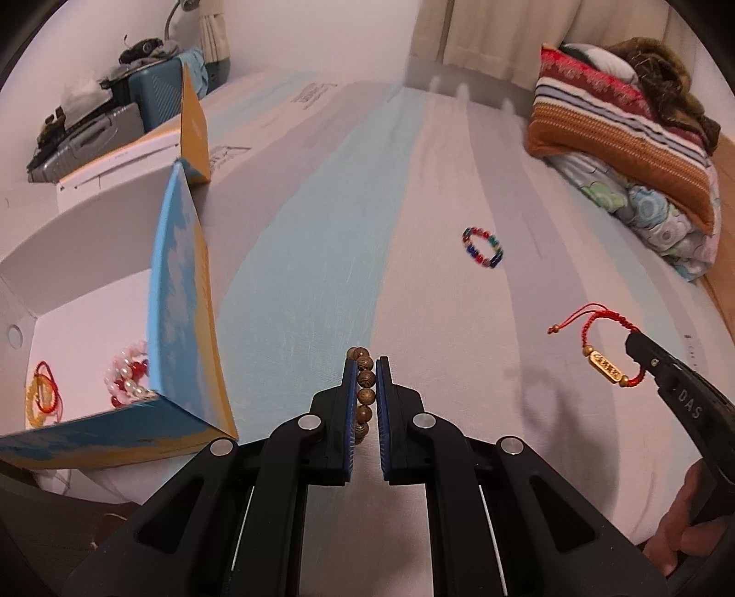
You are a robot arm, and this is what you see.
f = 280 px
proximity winner the spot at (165,236) vs the spot at (516,127): spot at (165,236)
closer to camera (the spot at (534,200) vs the spot at (553,237)): spot at (553,237)
true distance the spot at (460,95) to the spot at (165,236) (centimetres): 121.8
the spot at (391,432) depth (centimetres): 7.6
the spot at (278,263) z distance from camera (centimetres): 29.3
distance from camera to the spot at (460,95) (centimetres): 88.9
